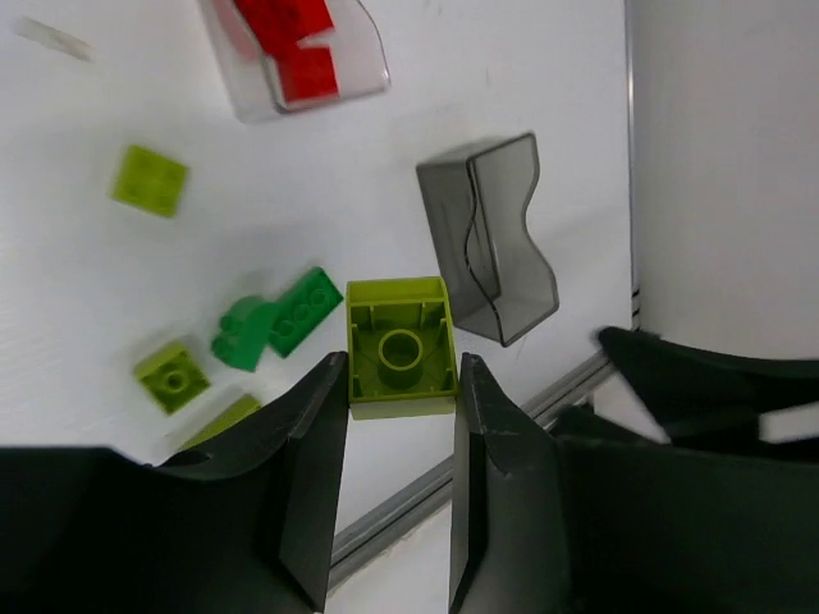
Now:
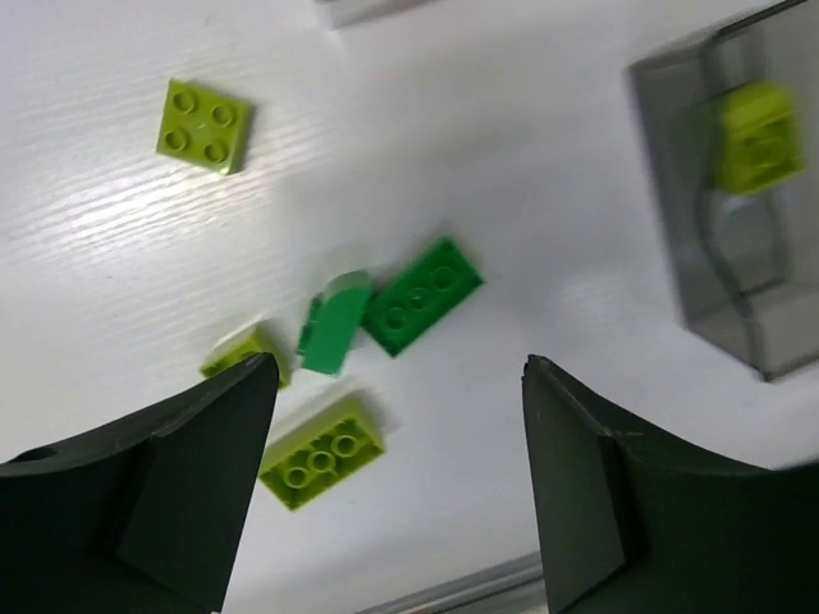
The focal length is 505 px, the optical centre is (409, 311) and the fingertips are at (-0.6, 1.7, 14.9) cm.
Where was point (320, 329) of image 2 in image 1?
[243, 337]
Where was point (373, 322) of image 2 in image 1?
[270, 332]
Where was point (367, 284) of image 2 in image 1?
[273, 301]
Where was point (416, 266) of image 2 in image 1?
[299, 289]
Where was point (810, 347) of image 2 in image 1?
[519, 328]
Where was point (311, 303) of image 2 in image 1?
[220, 320]
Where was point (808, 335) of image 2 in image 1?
[518, 320]
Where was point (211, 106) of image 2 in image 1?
[169, 168]
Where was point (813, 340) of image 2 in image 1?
[520, 323]
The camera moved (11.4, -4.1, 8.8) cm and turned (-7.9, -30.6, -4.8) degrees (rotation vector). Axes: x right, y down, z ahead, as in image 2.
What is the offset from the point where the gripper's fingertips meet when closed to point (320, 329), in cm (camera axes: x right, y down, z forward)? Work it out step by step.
Match in image 1: (243, 337)
Lens distortion: small
Without the rotation = (243, 337) rotated by (7.9, 30.6, 4.8) degrees = (522, 264)
Parallax in x = 522 - 320 = 202 px
Pixels from centre = 522 - 409 = 113 px
Depth = (focal length × move right - pixels from centre × move ahead) / parallax = (505 × 11.4 - 113 × 8.8) / 202 = (5757 - 994.4) / 202 = 4762.6 / 202 = 23.6 cm
Right of the camera = (x - centre x) × depth / focal length = (320 - 409) × 23.6 / 505 = -4.2 cm
Down from the camera = (y - centre y) × depth / focal length = (329 - 311) × 23.6 / 505 = 0.8 cm
From the fingertips = (right, down, depth) - fingertips = (-4.2, 0.8, 23.6) - (-0.6, 1.7, 14.9) = (-3.6, -0.9, 8.7) cm
Is that point where the fingertips would close? no
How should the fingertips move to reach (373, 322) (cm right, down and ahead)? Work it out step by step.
Match in image 1: (270, 332)
Lens distortion: small
Without the rotation = (270, 332) rotated by (7.9, 30.6, 4.8) degrees = (548, 260)
Parallax in x = 548 - 373 = 175 px
Pixels from centre = 548 - 409 = 139 px
Depth = (focal length × move right - pixels from centre × move ahead) / parallax = (505 × 11.4 - 139 × 8.8) / 175 = (5757 - 1223.2) / 175 = 4533.8 / 175 = 25.9 cm
Right of the camera = (x - centre x) × depth / focal length = (373 - 409) × 25.9 / 505 = -1.8 cm
Down from the camera = (y - centre y) × depth / focal length = (322 - 311) × 25.9 / 505 = 0.6 cm
From the fingertips = (right, down, depth) - fingertips = (-1.8, 0.6, 25.9) - (-0.6, 1.7, 14.9) = (-1.2, -1.1, 11.0) cm
Is that point where the fingertips would close? no
